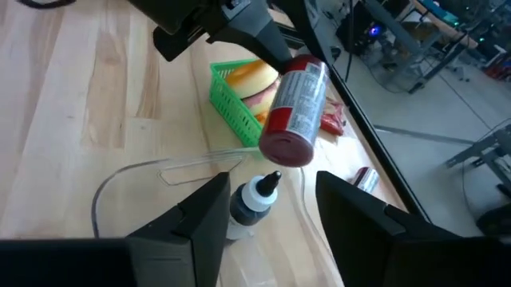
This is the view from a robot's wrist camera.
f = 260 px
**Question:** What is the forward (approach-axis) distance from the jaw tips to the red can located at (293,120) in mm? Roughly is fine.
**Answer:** Approx. 51 millimeters

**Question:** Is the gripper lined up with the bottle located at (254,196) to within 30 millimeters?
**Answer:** No

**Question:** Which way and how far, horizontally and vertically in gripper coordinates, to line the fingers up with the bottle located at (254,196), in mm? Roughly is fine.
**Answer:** Left: 11 millimeters, down: 61 millimeters

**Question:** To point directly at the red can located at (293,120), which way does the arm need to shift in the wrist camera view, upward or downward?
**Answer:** Up

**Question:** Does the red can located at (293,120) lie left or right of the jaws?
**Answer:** Right

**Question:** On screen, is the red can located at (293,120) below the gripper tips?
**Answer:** No

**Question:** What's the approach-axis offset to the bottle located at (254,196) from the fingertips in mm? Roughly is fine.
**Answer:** Approx. 87 millimeters

